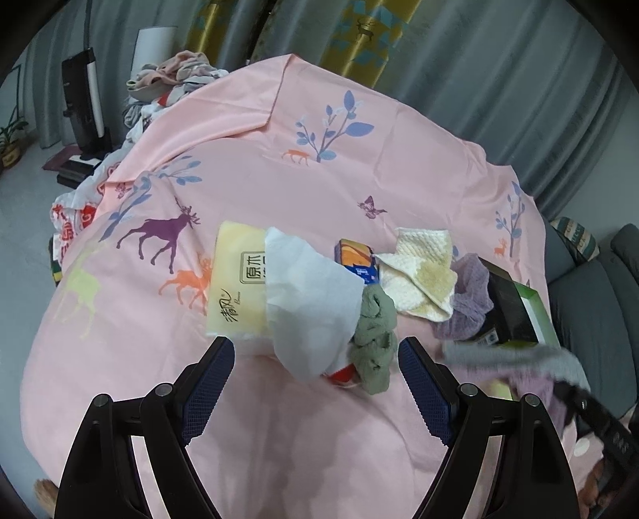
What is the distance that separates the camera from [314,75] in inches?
17.04

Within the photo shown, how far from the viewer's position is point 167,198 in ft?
0.885

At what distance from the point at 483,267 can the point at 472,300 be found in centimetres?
4.4

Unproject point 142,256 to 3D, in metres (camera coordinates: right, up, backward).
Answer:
(-0.188, 0.018, -0.216)

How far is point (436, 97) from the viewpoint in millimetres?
714

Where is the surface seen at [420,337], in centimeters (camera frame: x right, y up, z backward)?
(13.7, -8.4, -29.8)

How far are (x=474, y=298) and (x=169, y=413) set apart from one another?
1.019 feet

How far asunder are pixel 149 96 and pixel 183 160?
0.884 ft

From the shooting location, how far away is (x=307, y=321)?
0.185 meters

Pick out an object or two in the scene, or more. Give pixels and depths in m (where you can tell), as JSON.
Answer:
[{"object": "green-grey cloth", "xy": [376, 335], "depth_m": 0.201}, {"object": "white tissue", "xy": [308, 296], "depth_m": 0.212}, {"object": "grey sofa", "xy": [591, 288]}, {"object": "purple cloth", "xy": [467, 300], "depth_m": 0.263}, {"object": "yellow tissue pack", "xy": [236, 280], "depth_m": 0.192}]

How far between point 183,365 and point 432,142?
653 mm

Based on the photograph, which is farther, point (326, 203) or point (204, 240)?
point (326, 203)

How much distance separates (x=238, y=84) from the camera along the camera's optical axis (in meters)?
0.400

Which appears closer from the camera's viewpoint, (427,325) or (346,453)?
(346,453)

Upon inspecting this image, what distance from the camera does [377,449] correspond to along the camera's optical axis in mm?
189

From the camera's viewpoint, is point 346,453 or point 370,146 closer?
point 346,453

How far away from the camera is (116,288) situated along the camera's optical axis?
0.609 feet

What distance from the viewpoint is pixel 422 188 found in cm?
53.2
